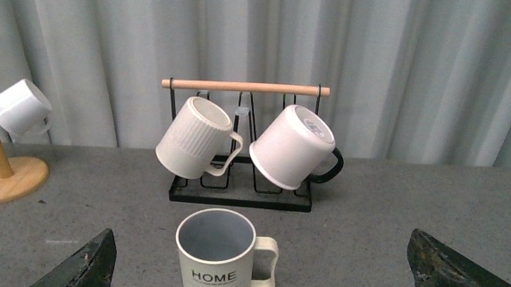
- Cutting away the image from the bottom up, is the smooth white mug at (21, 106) gone before the cup?
- No
- To start with the leftmost of the two items in the image, which should the arm pick up, the cup or the smooth white mug?
- The smooth white mug
- As the camera sees it, on which side, left or right, is the cup free to be touched without a sideways swipe also catching the smooth white mug?
- Right
